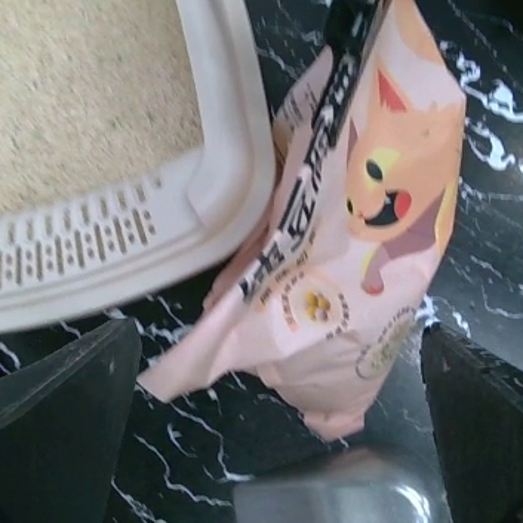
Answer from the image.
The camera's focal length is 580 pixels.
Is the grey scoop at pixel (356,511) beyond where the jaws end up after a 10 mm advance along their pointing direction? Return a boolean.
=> True
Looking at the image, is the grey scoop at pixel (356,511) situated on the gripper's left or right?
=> Right.
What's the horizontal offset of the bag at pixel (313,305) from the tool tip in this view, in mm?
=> 16 mm to the right.
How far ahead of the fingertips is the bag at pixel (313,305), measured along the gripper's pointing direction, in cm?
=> Approx. 8.7 cm.
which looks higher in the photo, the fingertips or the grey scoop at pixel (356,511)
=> The fingertips.
